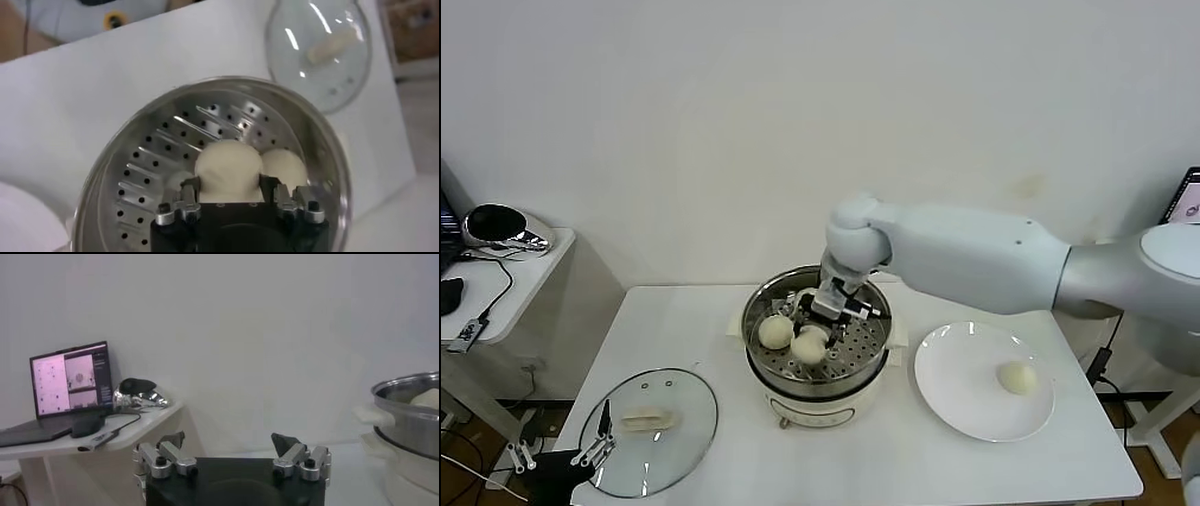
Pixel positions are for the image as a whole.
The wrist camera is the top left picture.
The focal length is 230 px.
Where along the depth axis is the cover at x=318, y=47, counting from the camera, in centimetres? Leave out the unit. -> 47.8
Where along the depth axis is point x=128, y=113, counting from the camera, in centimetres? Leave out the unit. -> 39.2
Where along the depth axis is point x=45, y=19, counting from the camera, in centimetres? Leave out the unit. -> 77.8
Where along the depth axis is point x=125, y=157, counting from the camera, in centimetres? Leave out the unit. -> 24.9
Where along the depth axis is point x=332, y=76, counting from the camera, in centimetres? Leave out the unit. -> 52.4
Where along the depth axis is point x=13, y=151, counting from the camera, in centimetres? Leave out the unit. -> 34.4
